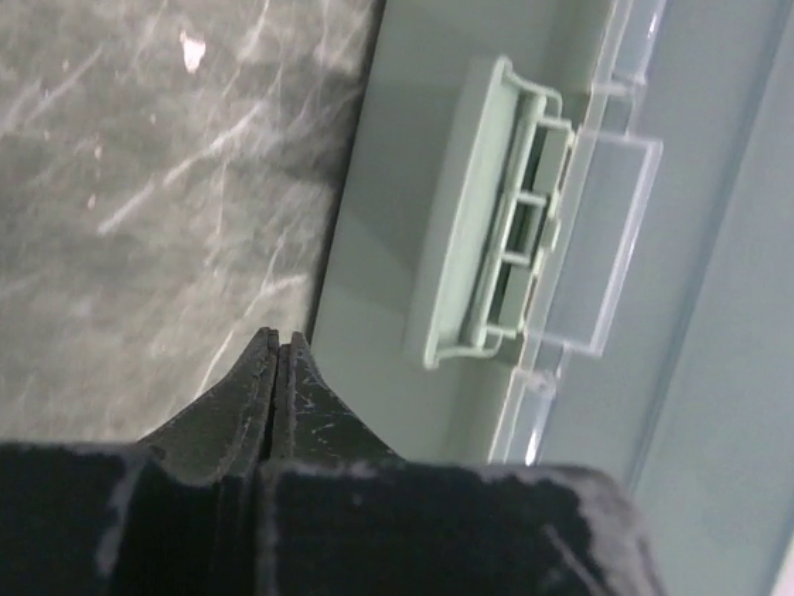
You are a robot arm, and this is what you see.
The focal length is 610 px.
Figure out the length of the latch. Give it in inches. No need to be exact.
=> 3 in
